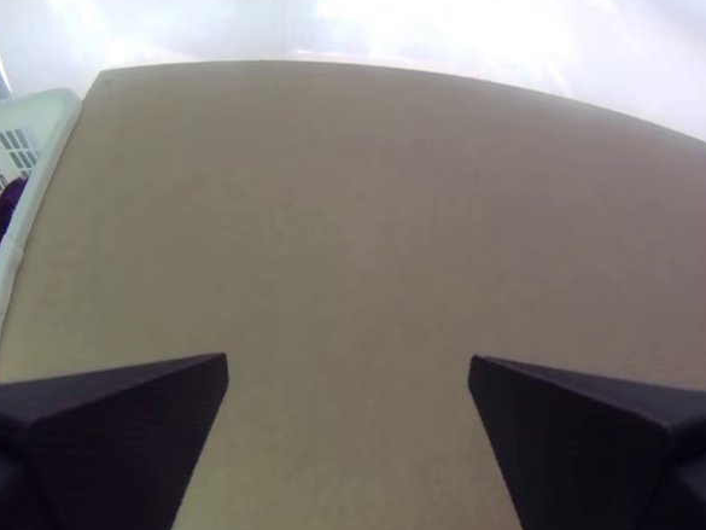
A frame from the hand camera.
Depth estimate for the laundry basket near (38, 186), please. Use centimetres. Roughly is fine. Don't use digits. Thirty-two centimetres
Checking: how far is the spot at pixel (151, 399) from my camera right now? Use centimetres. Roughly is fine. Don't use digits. Seven centimetres
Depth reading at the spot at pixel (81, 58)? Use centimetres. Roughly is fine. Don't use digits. Sixty centimetres
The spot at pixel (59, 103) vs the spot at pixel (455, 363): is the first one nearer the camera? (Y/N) N
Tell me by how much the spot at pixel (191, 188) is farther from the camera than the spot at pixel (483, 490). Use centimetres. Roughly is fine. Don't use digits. Nine centimetres
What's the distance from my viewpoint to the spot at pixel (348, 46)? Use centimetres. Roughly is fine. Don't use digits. Sixty-four centimetres
